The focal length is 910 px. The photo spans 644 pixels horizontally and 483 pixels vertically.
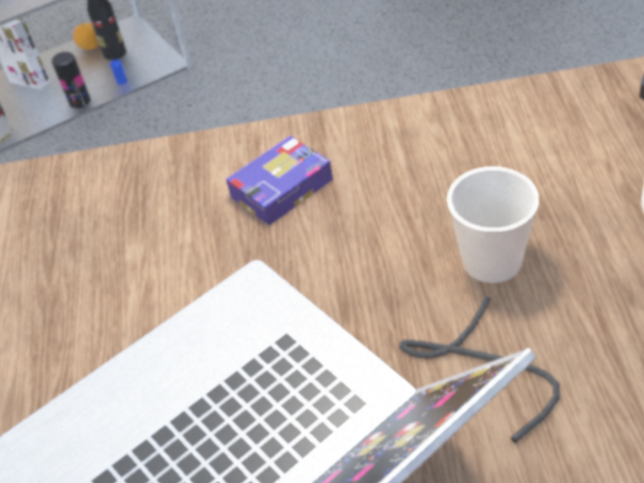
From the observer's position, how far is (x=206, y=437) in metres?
0.79

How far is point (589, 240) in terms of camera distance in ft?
2.95

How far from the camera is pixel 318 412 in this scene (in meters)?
0.79

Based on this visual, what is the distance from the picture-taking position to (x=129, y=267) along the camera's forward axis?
954 millimetres

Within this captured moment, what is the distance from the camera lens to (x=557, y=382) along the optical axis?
2.577 ft

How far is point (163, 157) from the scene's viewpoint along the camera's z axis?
3.495 feet

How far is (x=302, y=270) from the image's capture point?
0.92 meters

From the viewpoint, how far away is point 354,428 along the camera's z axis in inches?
30.57

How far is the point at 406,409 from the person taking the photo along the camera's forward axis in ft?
2.40

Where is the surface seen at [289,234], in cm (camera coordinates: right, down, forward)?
(-3.3, -0.8, 95.7)
